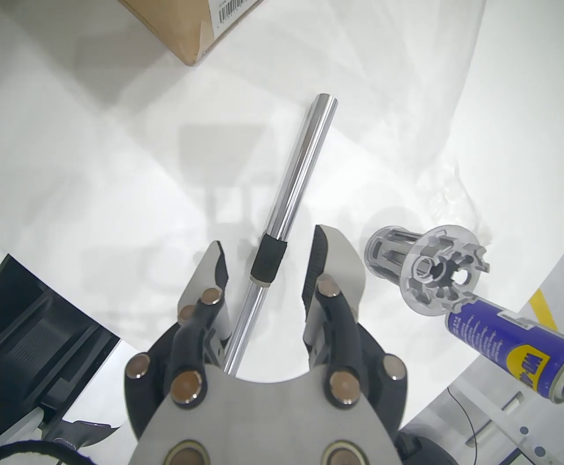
- Please give distance of the spot at (359, 241) from the spray can at (502, 347). In inches, please. Digits only.
= 5.2
- What's the camera depth reading for the rod at (299, 177) in inches? Digits only.
= 6.0
- Report the depth value at the spray can at (502, 347). In inches, please. Digits only.
= 5.8
- What is the distance between the camera and the spot at (448, 458) in inches? Digits only.
= 38.1
- Checking: how far is the spot at (359, 241) from my camera right now in inches? Digits only.
= 6.9
- is the spot at (135, 223) nearer to camera compared to the spot at (119, 432)
= Yes.
- How far is the spot at (41, 331) from where the picture was taken in inches? Digits only.
= 17.9
